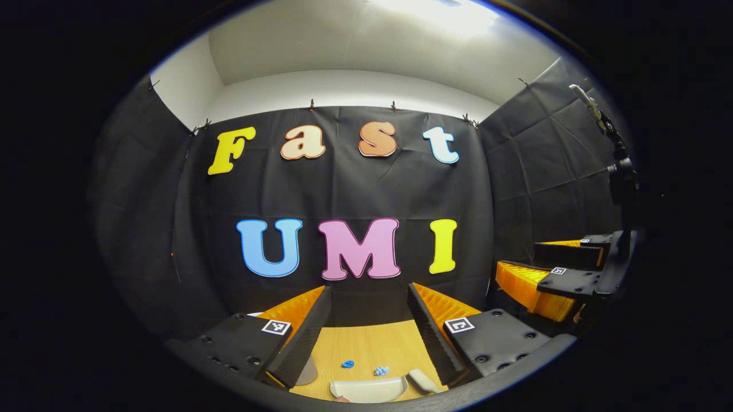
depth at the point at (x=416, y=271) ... 74.8 centimeters.
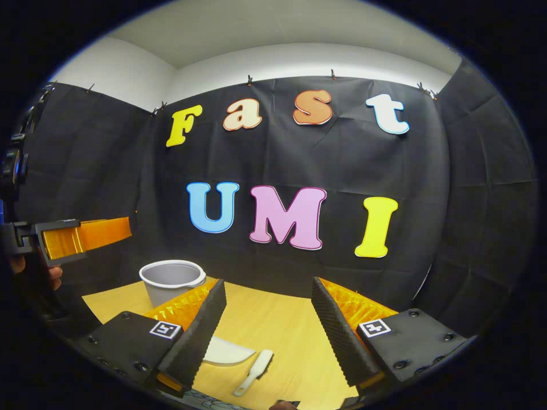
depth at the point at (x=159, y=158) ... 78.7 centimeters.
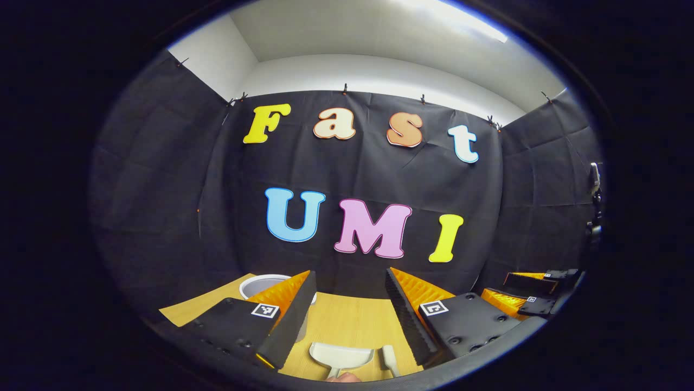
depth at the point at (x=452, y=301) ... 6.4 centimeters.
